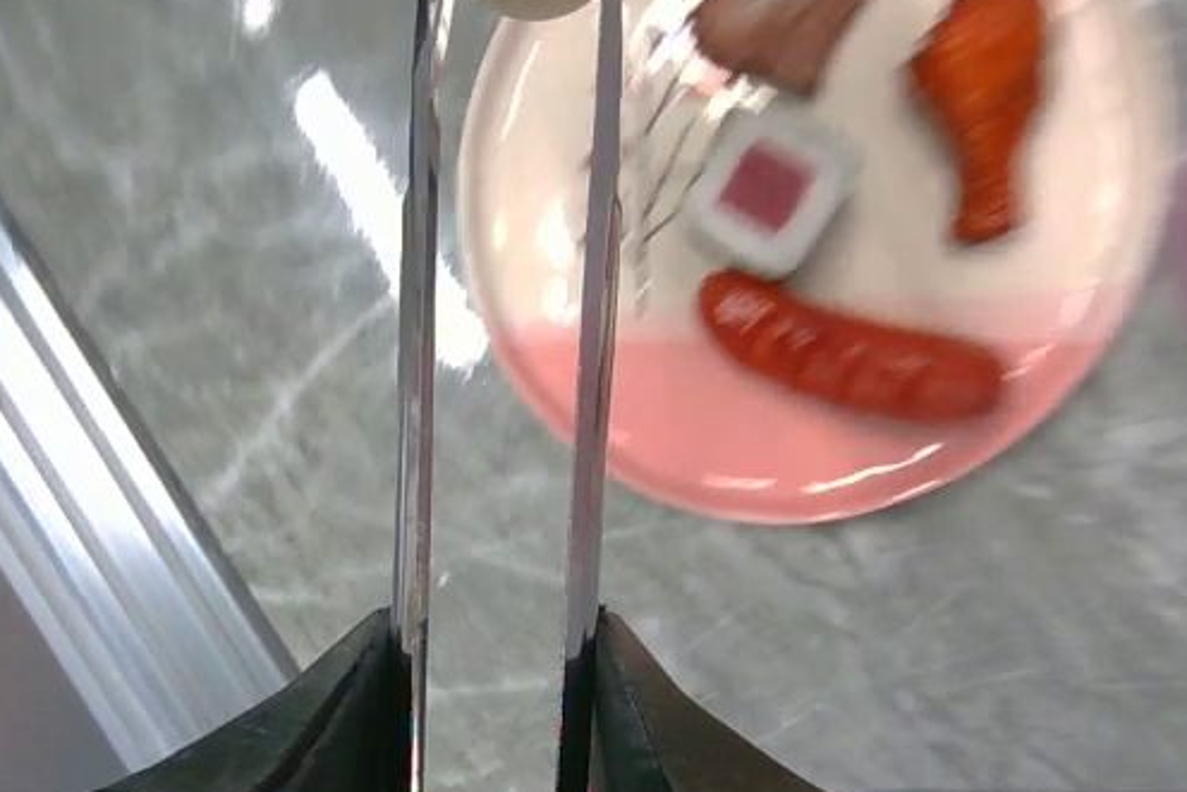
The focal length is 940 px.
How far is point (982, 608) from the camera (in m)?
0.31
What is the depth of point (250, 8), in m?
0.33
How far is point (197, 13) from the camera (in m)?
0.34
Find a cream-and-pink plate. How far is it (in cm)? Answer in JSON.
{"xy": [869, 460], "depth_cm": 30.1}
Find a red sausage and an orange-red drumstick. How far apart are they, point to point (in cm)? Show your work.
Red sausage: pixel (850, 357), depth ≈ 27.5 cm
Orange-red drumstick: pixel (984, 77), depth ≈ 25.7 cm
Offset across the image ≈ 8.1 cm
Depth offset = 27.5 − 25.7 = 1.8 cm
Distance = √(offset across the image² + depth offset²) = √(8.1² + 1.8²) = 8.3 cm
